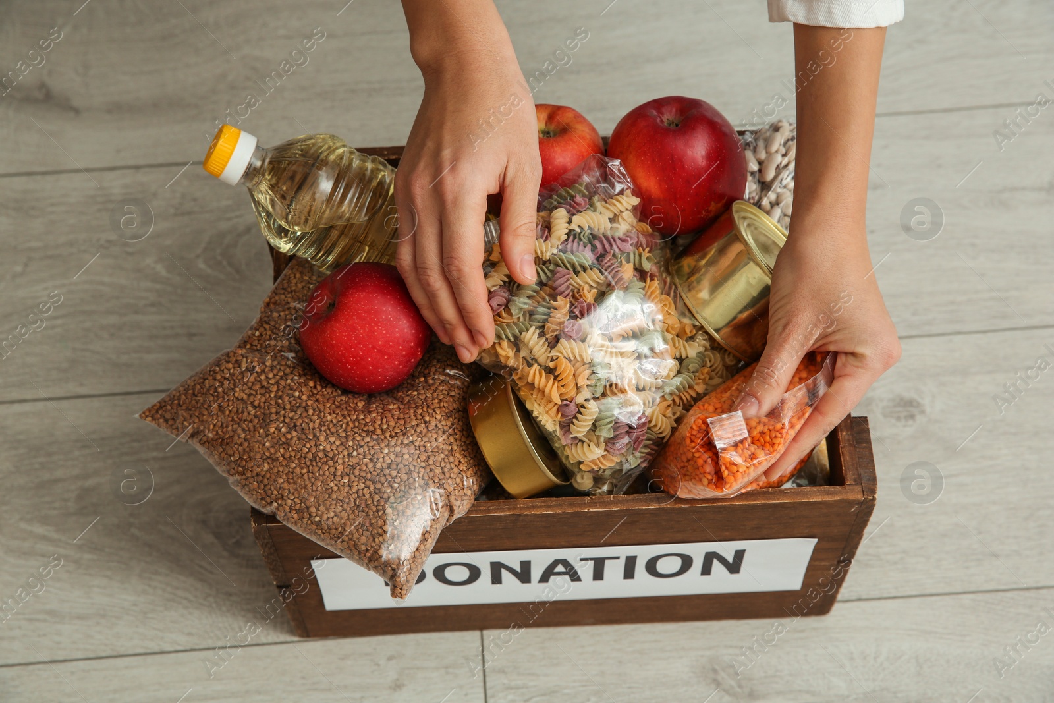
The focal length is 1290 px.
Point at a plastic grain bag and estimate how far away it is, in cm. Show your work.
Pixel: (335, 439)
Edge pixels: (199, 370), (465, 509)
Size in the image = √((465 − 199)² + (509 − 370)²) = 300 px
Actual size ≈ 16.7 cm
Depth = focal length × actual size / size in the image = 1290 × 16.7 / 300 = 71.8 cm
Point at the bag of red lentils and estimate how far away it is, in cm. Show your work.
Pixel: (736, 437)
Edge pixels: (664, 487), (832, 369)
Size in the image = √((832 − 664)² + (487 − 369)²) = 205 px
Actual size ≈ 11.3 cm
Depth = focal length × actual size / size in the image = 1290 × 11.3 / 205 = 71.1 cm
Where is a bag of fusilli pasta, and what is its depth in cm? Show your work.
Pixel: (600, 332)
Edge pixels: (574, 170), (625, 487)
Size in the image = √((625 − 574)² + (487 − 170)²) = 321 px
Actual size ≈ 18.0 cm
Depth = focal length × actual size / size in the image = 1290 × 18.0 / 321 = 72.3 cm
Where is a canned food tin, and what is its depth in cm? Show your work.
Pixel: (732, 279)
Edge pixels: (730, 350), (738, 200)
Size in the image = √((738 − 730)² + (350 − 200)²) = 150 px
Actual size ≈ 8.6 cm
Depth = focal length × actual size / size in the image = 1290 × 8.6 / 150 = 74.0 cm
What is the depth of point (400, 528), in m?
0.702
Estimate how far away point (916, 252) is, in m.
1.001
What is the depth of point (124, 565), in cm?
88.2
